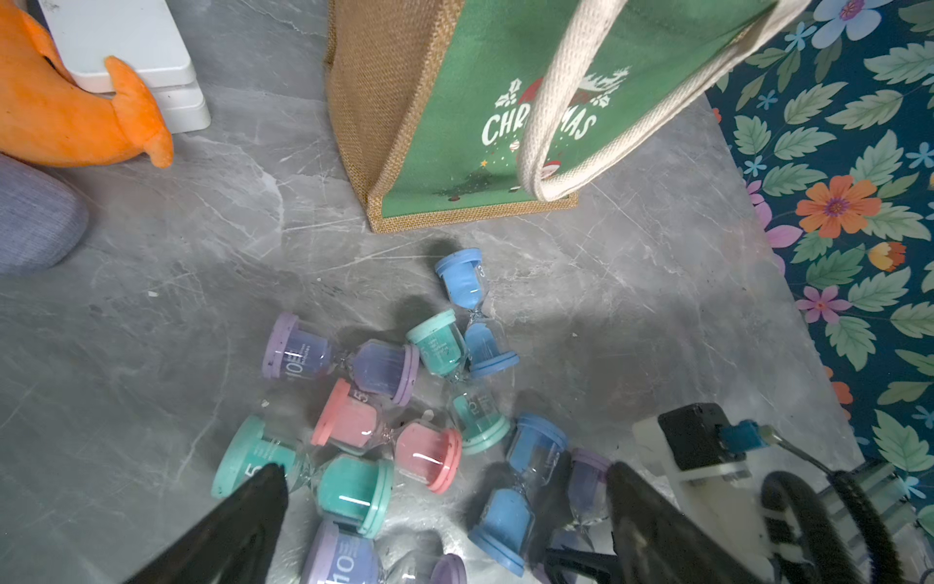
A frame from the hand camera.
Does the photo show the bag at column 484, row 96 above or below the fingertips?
Above.
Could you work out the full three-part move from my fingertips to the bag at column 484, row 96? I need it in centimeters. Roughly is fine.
2 cm right; 10 cm up; 17 cm forward.
